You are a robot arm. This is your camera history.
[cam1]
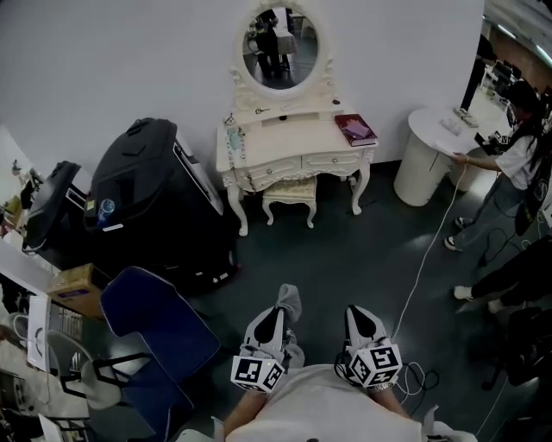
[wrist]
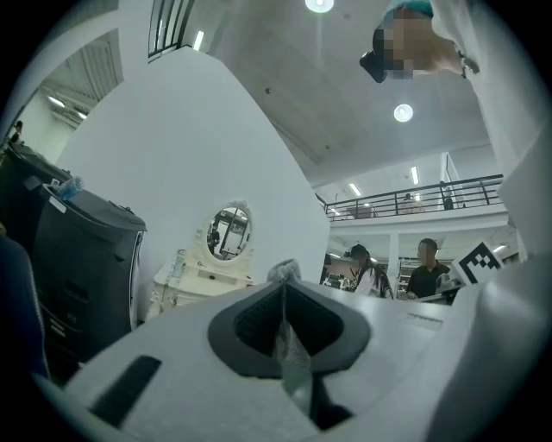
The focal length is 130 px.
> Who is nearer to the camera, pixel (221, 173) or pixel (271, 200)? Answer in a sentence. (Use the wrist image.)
Out of pixel (221, 173) and pixel (271, 200), closest to the camera is pixel (221, 173).
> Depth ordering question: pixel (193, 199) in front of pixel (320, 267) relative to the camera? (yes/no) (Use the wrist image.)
Yes
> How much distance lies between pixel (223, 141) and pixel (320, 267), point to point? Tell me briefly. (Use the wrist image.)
Straight-line distance, pixel (223, 141) to pixel (320, 267): 2.41 m.
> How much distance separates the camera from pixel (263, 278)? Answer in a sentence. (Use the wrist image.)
The z-distance from the camera to pixel (263, 278) is 1.47 m.
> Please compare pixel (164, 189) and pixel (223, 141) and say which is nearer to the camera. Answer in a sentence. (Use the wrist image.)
Between pixel (164, 189) and pixel (223, 141), the one closer to the camera is pixel (164, 189).
